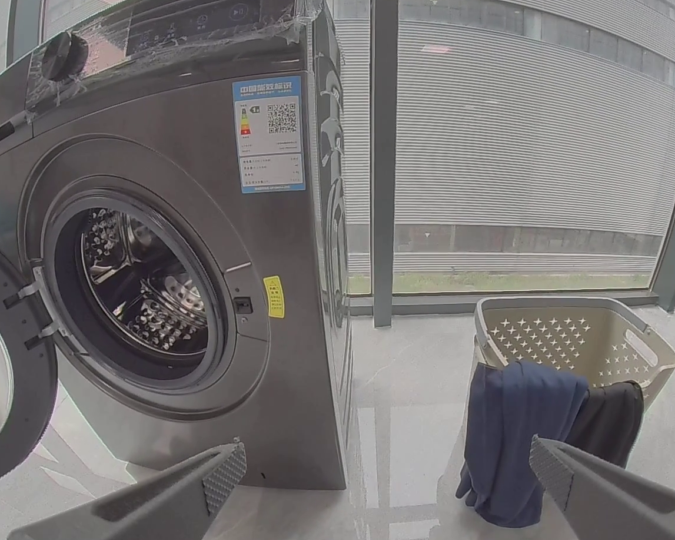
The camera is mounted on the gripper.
distance camera to point (519,278) = 46.7 in
viewer distance to point (121,378) = 18.5 in
point (524,371) depth value = 14.0 in
point (562,325) camera distance = 22.6 in
point (638,226) z distance from camera = 40.3 in
depth reading for point (372,471) = 23.6 in
point (325,516) depth estimate = 20.1 in
